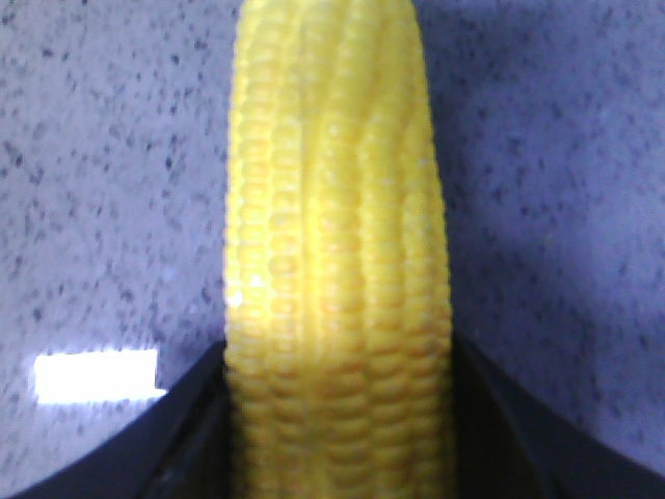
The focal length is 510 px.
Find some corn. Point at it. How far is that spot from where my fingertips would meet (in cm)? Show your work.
Where the fingertips would meet: pixel (342, 377), depth ≈ 11.7 cm
Corn: pixel (338, 291), depth ≈ 9.0 cm
Ahead = object depth - fingertip depth = 9.0 - 11.7 = -2.7 cm
Right of the fingertips ≈ -0.1 cm
Down from the fingertips ≈ -2.2 cm
Total distance = sqrt(ahead^2 + right^2 + down^2) = sqrt((-2.7)^2 + (-0.1)^2 + (-2.2)^2) = 3.5 cm
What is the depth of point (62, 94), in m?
0.140
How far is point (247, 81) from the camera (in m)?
0.101
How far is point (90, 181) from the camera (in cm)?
14.0
